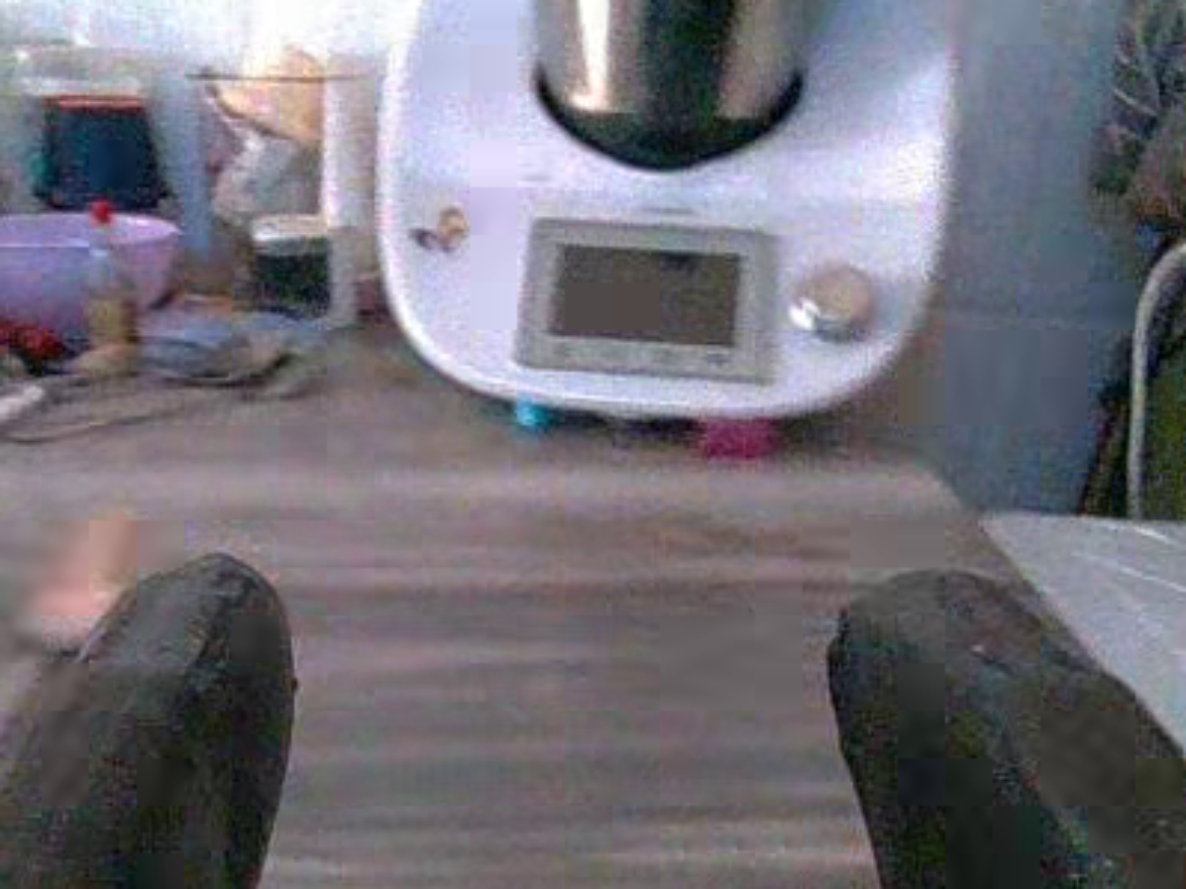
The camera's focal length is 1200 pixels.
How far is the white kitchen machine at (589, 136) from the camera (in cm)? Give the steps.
Actual size: about 28.5 cm
Edges: (381, 136), (949, 136)
Apparent size = 949 - 381 = 568 px
Distance from the camera = focal length * actual size / apparent size = 1200 * 28.5 / 568 = 60.2 cm
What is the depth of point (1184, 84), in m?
0.671
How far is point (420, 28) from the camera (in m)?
0.642
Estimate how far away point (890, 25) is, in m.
0.607
